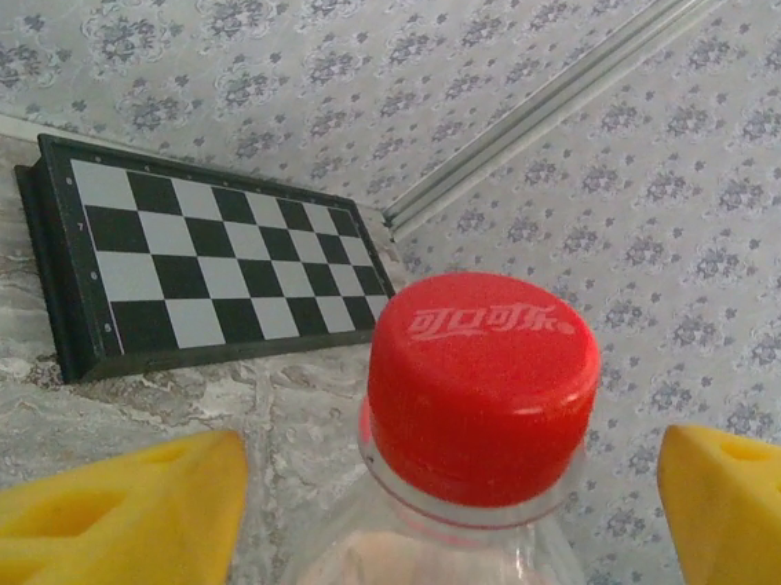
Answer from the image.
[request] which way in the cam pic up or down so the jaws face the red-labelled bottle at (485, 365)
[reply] Go up to aim at the red-labelled bottle at (485, 365).
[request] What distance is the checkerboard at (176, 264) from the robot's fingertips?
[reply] 39.4 cm away.
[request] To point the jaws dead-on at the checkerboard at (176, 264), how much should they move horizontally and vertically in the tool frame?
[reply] The alignment correction needed for the checkerboard at (176, 264) in the end effector's frame is 21.4 cm to the left and 11.8 cm down.
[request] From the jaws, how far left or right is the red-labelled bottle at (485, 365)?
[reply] I'd say 0.5 cm to the right.
